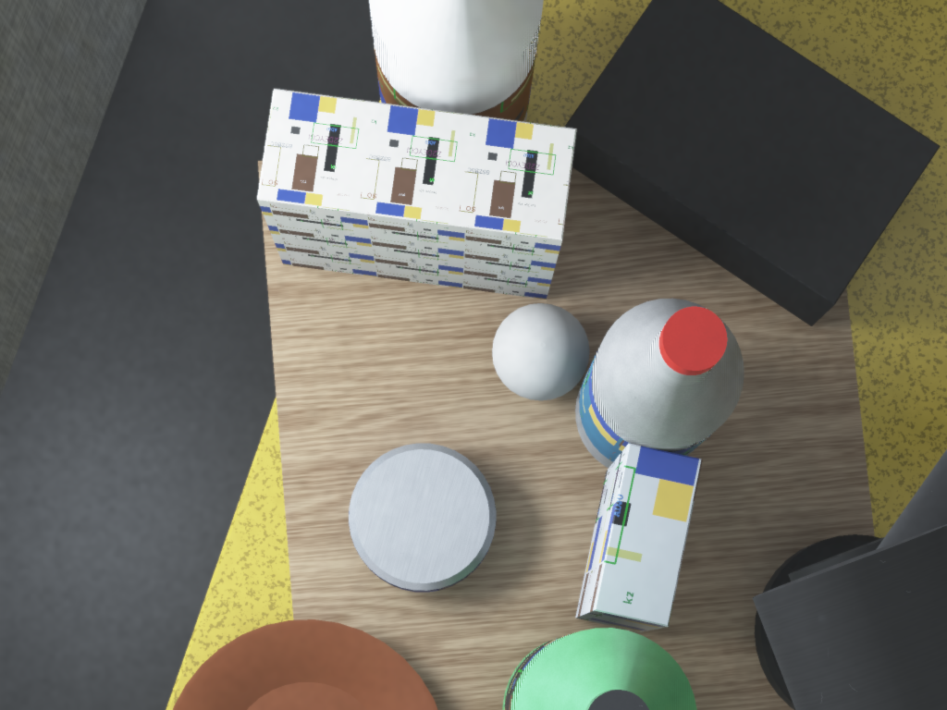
Prompt: How far is the ball near (540, 351) from the spot at pixel (715, 223) (metres)? Number only.
Response: 0.12

Prompt: Camera distance of the can near (422, 517) (metres)? Number only.
Response: 1.29

Prompt: How much distance separates the camera from the box near (639, 539) (metres)? Number only.
Response: 1.16

Prompt: Taking depth into account, what's the distance between the can near (422, 517) and the box near (639, 539) (metres)? Number only.
Response: 0.18

Prompt: How far into the scene is the ball near (540, 351), counting from the camera (metres)? Number only.
Response: 1.28

Prompt: Distance between the spot at pixel (494, 304) and the spot at pixel (387, 562) please
Use metres. Number only.
Response: 0.17

